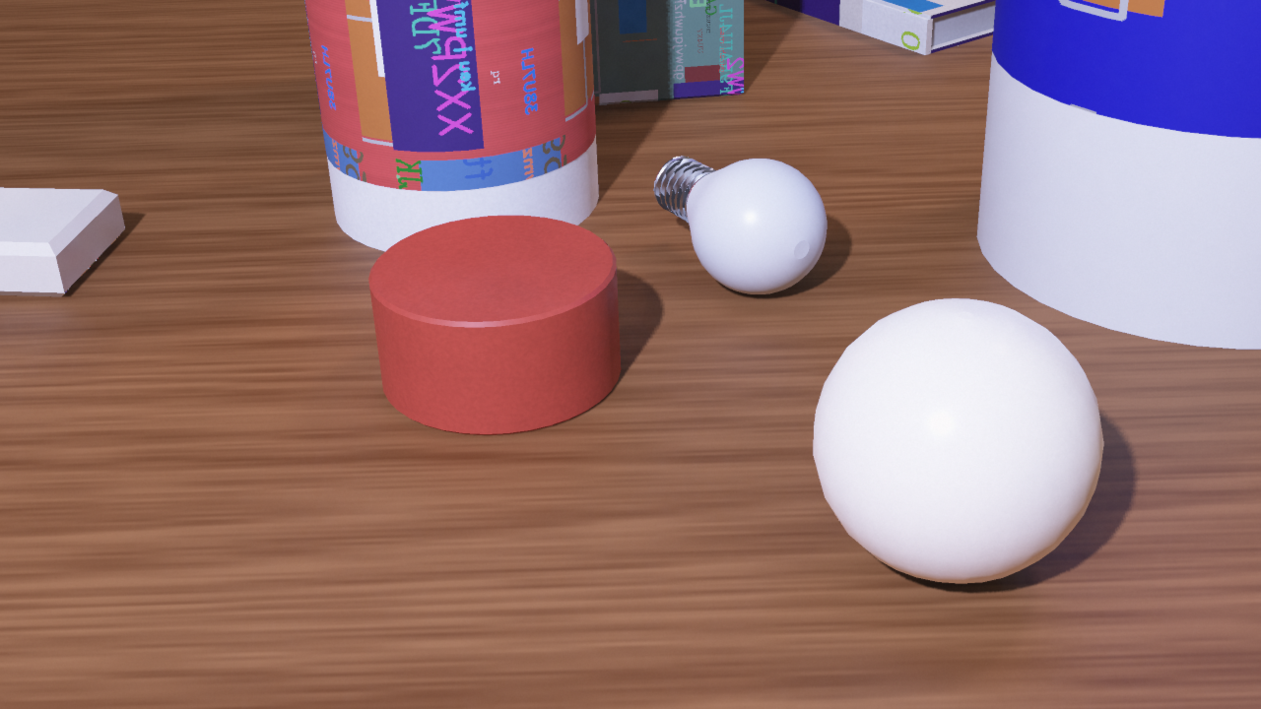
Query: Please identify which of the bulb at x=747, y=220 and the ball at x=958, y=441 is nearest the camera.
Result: The ball.
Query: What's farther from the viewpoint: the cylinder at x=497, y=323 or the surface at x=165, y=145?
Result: The surface at x=165, y=145.
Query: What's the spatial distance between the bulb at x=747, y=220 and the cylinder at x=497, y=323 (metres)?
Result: 0.06 m.
